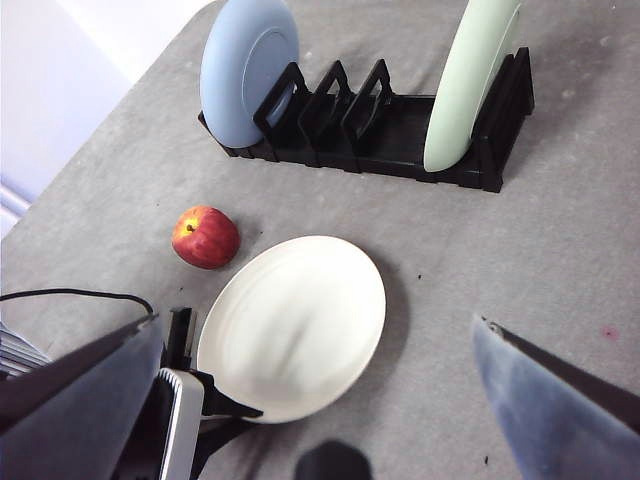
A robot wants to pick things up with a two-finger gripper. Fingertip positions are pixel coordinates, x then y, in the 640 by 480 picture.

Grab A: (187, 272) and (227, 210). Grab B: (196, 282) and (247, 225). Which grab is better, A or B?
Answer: A

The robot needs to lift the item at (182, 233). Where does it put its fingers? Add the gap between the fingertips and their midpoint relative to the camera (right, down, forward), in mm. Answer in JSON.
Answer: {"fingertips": [[181, 268], [233, 212]], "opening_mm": 90, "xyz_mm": [-143, 1, 537]}

